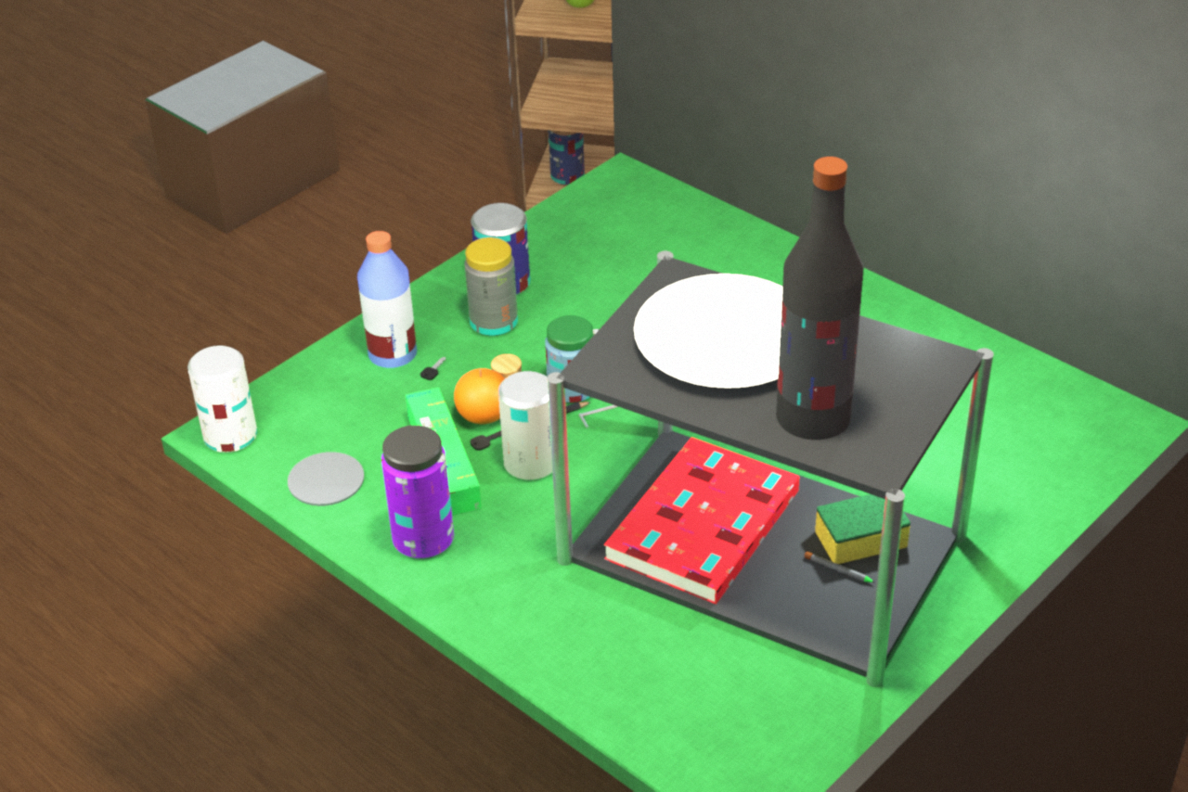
Q1. Of the spot at <587, 310> and the bottle seen at <819, 315>, which sits deeper in the scene?
(A) the bottle seen at <819, 315> (B) the spot at <587, 310>
A1. B

Q2. Of the key seen at <484, 440> and the spot at <1098, 597>, which sits deeper in the scene?
(A) the spot at <1098, 597> (B) the key seen at <484, 440>
A2. B

Q3. Of the spot at <664, 387> and the spot at <574, 354>, which sits deeper in the scene?
(A) the spot at <664, 387> (B) the spot at <574, 354>
A3. B

Q4. In this picture, how far from the camera is the coaster seen at <326, 479>?
(A) 4 feet (B) 7 feet
A4. B

Q5. please estimate depth for the spot at <750, 555>
(A) 7 feet (B) 5 feet
A5. A

Q6. Can you tell how far the spot at <680, 517> is from the camera?
(A) 2 feet (B) 14 feet (C) 3 feet (D) 7 feet
A6. D

Q7. What's the range from the camera to the spot at <875, 349>?
(A) 3 feet (B) 2 feet (C) 1 foot (D) 6 feet
A7. D

